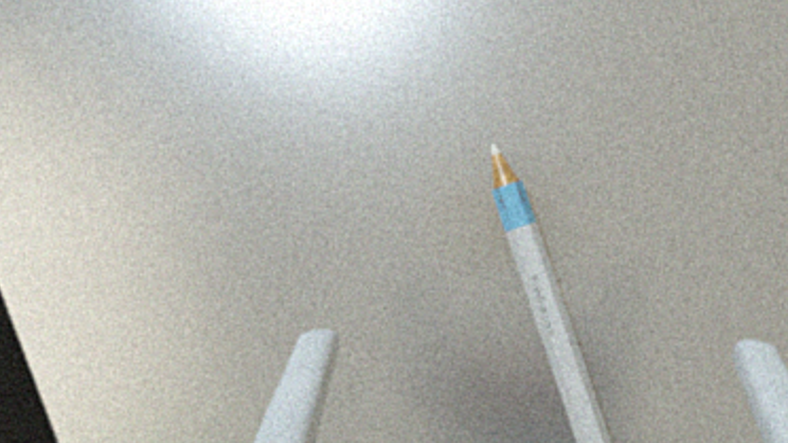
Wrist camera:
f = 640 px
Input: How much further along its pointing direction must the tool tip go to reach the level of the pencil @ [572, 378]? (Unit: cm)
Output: 3 centimetres forward.
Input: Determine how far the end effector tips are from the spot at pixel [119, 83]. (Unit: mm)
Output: About 152 millimetres from the spot at pixel [119, 83].
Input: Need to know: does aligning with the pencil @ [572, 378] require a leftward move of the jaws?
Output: No
